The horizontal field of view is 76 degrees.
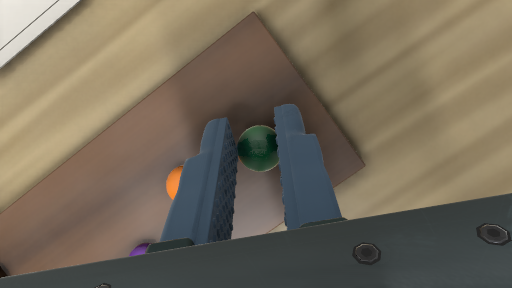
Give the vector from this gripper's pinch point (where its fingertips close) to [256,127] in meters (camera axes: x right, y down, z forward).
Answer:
(0.001, -0.001, 0.001)

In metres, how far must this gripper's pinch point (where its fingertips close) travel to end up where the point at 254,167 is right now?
0.02

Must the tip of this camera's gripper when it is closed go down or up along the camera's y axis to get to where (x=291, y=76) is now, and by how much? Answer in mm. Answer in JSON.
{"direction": "up", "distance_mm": 29}

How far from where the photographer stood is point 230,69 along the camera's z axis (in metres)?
0.17

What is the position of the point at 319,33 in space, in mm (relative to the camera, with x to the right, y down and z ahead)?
(34, -59, 176)

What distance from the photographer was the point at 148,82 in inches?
7.35

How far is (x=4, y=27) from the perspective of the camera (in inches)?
6.80

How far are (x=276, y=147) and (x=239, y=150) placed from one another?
17mm

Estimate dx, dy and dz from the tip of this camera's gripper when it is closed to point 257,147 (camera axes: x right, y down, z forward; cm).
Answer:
(0.1, 0.8, -0.2)

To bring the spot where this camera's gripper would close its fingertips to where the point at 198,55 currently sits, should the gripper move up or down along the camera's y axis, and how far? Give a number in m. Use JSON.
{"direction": "up", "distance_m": 0.041}

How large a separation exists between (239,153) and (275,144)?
0.057ft

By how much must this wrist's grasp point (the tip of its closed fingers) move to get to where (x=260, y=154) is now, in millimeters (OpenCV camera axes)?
(2, 11, -2)

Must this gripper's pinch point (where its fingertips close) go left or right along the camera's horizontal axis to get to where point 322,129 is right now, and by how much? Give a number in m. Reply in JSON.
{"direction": "right", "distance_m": 0.035}

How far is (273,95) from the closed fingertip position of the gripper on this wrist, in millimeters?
30

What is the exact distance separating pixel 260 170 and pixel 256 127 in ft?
0.07

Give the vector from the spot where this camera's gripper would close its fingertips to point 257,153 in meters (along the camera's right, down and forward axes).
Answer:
(0.001, 0.011, -0.002)

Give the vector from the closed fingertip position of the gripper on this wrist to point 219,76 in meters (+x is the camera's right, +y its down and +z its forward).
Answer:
(-0.019, -0.030, 0.022)

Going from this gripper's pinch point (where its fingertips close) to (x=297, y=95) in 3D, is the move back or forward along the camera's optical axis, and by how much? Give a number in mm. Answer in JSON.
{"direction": "forward", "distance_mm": 20}

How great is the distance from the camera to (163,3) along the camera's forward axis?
18.1cm

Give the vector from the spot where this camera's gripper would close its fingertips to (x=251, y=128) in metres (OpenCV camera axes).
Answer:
(-0.002, -0.001, 0.001)
